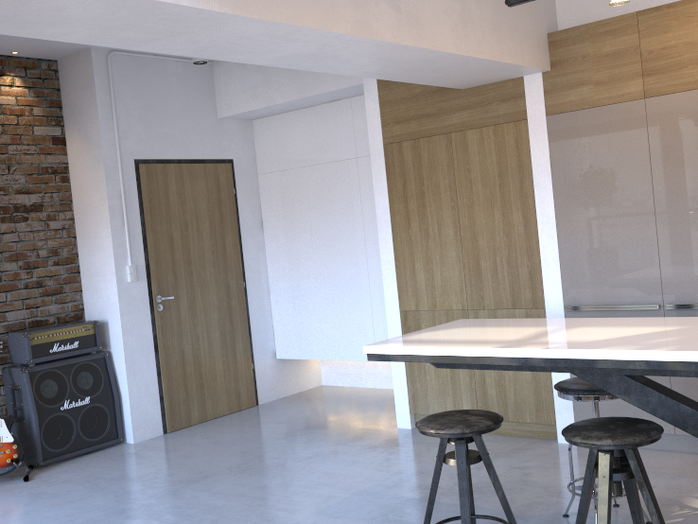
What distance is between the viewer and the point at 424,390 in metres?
5.77

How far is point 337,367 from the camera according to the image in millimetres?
7759

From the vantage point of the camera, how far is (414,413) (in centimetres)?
591

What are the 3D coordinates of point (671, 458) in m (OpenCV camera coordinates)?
(1.78, 1.08, 4.61)

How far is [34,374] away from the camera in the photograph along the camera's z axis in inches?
232

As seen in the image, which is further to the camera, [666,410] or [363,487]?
[363,487]

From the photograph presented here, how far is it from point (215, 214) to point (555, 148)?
311 centimetres

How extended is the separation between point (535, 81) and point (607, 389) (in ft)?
7.42

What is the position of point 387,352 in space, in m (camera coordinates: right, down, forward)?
(0.17, 0.40, 3.68)

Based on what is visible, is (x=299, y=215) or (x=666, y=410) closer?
(x=666, y=410)

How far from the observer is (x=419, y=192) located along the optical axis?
5637 millimetres

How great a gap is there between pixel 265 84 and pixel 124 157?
1248 mm

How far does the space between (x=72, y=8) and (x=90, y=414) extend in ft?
13.2

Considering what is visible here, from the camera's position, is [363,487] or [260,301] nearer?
[363,487]

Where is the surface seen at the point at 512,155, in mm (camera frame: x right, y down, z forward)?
(1009, -658, 5162)

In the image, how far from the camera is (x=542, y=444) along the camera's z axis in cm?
516

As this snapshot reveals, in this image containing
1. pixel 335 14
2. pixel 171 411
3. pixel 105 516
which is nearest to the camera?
pixel 335 14

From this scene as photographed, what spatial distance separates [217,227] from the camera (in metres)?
7.00

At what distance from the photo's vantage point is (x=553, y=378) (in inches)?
202

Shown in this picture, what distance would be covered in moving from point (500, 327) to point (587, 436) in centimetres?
102

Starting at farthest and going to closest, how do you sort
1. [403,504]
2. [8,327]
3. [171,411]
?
[171,411], [8,327], [403,504]

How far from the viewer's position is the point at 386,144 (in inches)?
228

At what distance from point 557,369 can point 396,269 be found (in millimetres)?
2372
